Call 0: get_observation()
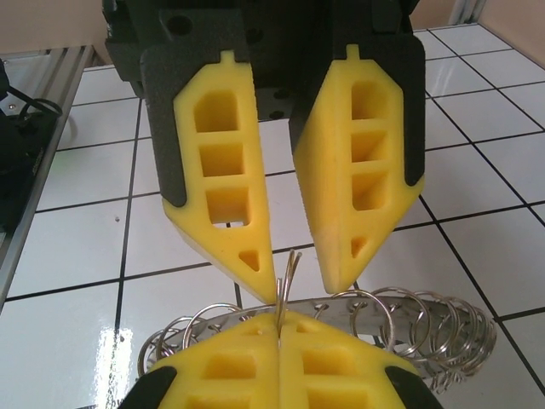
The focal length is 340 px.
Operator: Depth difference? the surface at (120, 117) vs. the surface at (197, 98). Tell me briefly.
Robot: It's 37.3 cm farther away.
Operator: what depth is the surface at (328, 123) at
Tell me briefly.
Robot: 9.3 cm from the camera.
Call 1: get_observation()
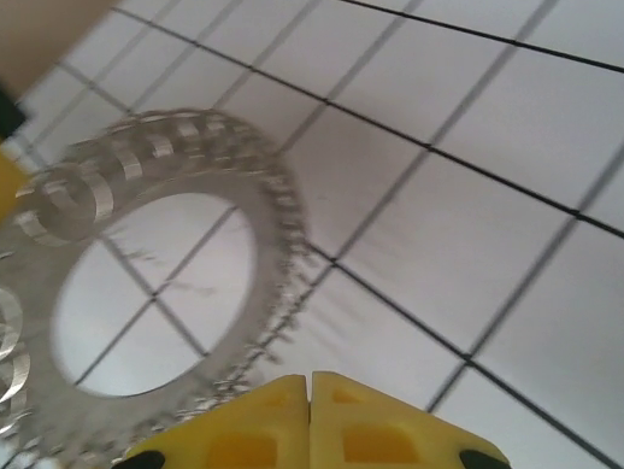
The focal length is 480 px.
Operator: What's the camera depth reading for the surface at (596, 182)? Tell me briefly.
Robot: The surface at (596, 182) sits about 26.6 cm away.
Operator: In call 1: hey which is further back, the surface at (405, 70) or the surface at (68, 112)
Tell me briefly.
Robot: The more distant is the surface at (68, 112).
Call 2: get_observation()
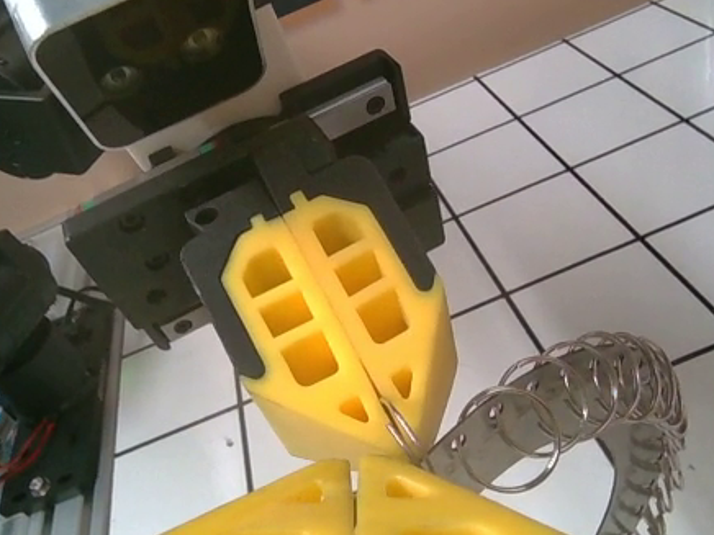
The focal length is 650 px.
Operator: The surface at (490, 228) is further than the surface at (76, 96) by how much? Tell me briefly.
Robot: It's 38.1 cm deeper.
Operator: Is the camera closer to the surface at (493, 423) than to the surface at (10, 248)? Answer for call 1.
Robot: no
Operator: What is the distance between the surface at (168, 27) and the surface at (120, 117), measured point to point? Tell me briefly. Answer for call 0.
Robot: 42.1 cm
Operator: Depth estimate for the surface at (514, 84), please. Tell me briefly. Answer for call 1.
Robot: The depth is 31.6 cm.
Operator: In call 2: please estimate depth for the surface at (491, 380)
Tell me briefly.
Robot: The depth is 40.3 cm.
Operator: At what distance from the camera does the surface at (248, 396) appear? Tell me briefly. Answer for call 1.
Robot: It's roughly 8.1 cm from the lens.
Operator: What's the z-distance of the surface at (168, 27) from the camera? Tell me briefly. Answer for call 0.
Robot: 8.3 cm.
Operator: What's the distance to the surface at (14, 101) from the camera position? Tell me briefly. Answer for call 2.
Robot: About 23.6 cm from the camera.
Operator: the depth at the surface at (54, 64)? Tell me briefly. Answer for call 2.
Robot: It's roughly 11.4 cm from the lens.
